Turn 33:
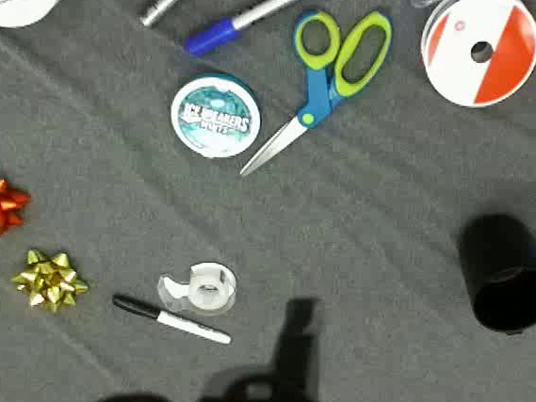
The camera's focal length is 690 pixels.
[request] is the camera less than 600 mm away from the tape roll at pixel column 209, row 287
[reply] No.
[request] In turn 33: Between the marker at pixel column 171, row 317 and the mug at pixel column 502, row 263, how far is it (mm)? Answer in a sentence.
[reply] The vector from the mug at pixel column 502, row 263 to the marker at pixel column 171, row 317 has a length of 377 mm.
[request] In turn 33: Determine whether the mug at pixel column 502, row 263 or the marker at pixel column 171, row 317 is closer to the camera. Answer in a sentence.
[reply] In the comparison between the mug at pixel column 502, row 263 and the marker at pixel column 171, row 317, the closer to the camera is the mug.
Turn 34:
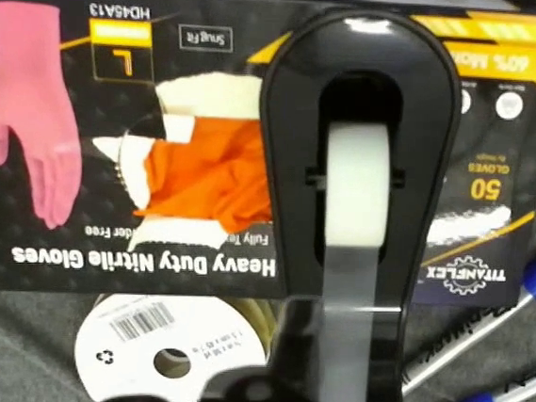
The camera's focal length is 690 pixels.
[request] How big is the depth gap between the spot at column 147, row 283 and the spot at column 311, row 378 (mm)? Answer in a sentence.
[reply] From the viewpoint, the spot at column 147, row 283 is farther than the spot at column 311, row 378 by approximately 196 mm.
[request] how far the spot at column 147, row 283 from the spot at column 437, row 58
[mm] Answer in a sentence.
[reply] Measured point to point, the spot at column 147, row 283 and the spot at column 437, row 58 are 175 mm apart.
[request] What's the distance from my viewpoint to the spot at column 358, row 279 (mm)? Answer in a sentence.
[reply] The spot at column 358, row 279 sits 247 mm from the camera.
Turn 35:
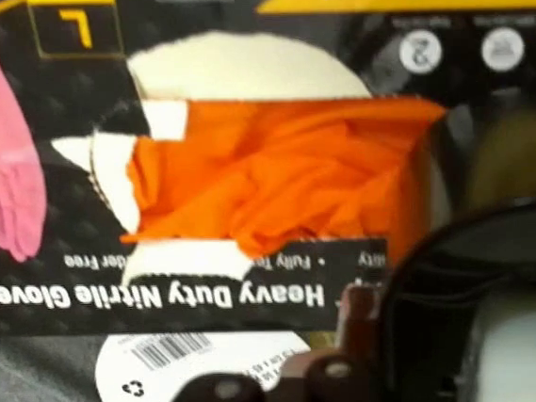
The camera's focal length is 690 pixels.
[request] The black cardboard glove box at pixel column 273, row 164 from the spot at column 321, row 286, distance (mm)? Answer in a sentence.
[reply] From the black cardboard glove box at pixel column 273, row 164 to the spot at column 321, row 286 it is 46 mm.
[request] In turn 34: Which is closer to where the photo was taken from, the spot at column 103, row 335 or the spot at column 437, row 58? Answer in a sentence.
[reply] When the spot at column 103, row 335 and the spot at column 437, row 58 are compared by distance to the camera, the closer is the spot at column 437, row 58.
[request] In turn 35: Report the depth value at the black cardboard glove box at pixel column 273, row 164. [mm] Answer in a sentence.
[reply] Judging by eye, the black cardboard glove box at pixel column 273, row 164 is 208 mm from the camera.
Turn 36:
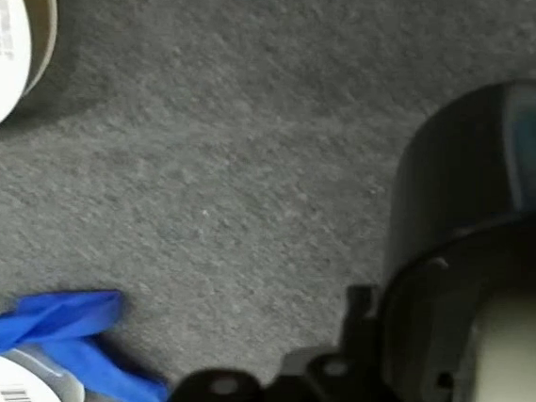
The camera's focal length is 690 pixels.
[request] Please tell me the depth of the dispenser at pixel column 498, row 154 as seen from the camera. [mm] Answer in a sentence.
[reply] Measured from the camera, the dispenser at pixel column 498, row 154 is 135 mm away.
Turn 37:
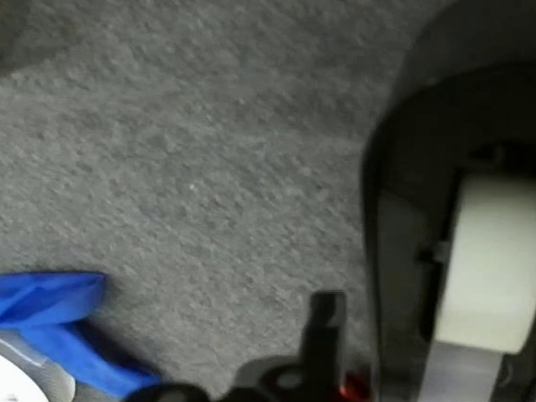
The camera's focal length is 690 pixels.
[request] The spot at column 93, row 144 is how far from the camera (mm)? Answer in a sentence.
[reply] From where the picture was taken, the spot at column 93, row 144 is about 234 mm away.
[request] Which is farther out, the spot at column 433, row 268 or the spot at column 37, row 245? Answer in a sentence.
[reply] Between the spot at column 433, row 268 and the spot at column 37, row 245, the one lying at greater depth is the spot at column 37, row 245.
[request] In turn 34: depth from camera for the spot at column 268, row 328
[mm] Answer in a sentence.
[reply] From where the picture was taken, the spot at column 268, row 328 is about 382 mm away.
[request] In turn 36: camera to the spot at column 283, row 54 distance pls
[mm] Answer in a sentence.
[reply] The depth of the spot at column 283, row 54 is 233 mm.
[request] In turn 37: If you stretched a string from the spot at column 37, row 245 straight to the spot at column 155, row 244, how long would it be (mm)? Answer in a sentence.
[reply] Taking depth into account, the spot at column 37, row 245 and the spot at column 155, row 244 are 46 mm apart.
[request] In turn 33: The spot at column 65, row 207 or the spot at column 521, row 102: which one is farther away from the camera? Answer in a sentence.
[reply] Comparing how far the spot at column 65, row 207 and the spot at column 521, row 102 are from the camera, the farther is the spot at column 65, row 207.
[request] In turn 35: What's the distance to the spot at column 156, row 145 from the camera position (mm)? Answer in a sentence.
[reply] The camera sees the spot at column 156, row 145 at a depth of 211 mm.
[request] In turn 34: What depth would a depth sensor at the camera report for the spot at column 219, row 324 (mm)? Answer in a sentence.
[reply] The depth of the spot at column 219, row 324 is 369 mm.
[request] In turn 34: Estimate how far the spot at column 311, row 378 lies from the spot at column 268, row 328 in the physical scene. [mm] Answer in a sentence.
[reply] A straight line from the spot at column 268, row 328 to the spot at column 311, row 378 would be 258 mm long.
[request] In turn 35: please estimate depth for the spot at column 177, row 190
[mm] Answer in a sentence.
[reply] The picture puts the spot at column 177, row 190 at a depth of 217 mm.
